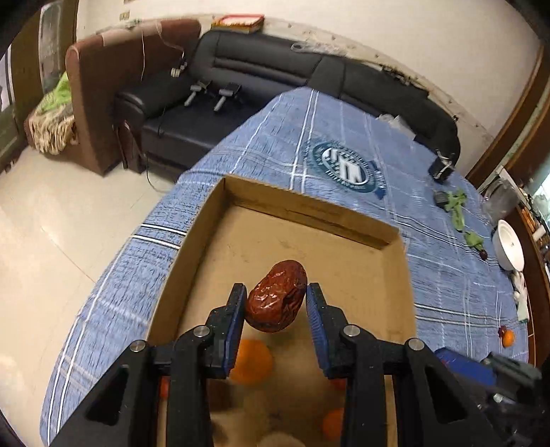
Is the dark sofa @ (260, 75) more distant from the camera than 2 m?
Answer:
no
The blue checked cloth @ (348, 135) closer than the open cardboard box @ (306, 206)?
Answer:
no
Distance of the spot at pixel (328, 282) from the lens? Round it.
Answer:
20 cm
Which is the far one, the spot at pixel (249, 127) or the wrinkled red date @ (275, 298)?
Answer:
the spot at pixel (249, 127)
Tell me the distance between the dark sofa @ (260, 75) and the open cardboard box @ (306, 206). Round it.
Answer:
121 cm
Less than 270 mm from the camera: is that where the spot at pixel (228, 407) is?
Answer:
yes
